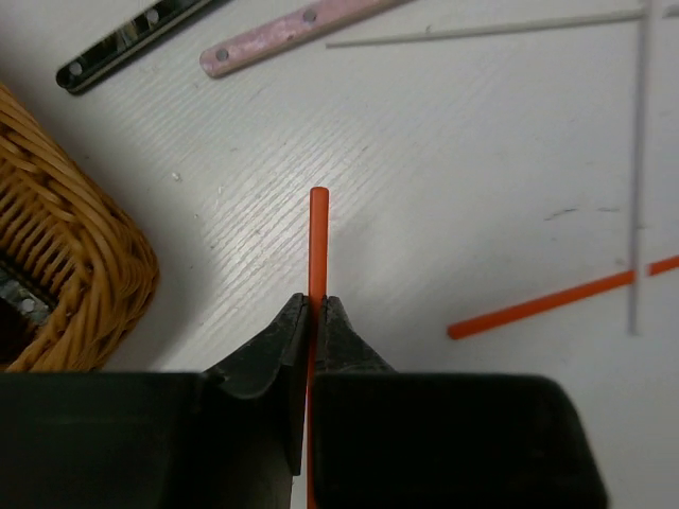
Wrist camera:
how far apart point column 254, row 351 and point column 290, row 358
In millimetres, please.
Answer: 9 millimetres
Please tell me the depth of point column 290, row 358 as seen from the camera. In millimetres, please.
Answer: 89 millimetres
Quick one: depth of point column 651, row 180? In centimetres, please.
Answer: 19.9 centimetres
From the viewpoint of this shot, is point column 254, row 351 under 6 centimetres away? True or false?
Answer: false
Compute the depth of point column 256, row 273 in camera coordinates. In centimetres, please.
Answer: 20.4 centimetres
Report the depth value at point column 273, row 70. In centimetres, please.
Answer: 20.6 centimetres
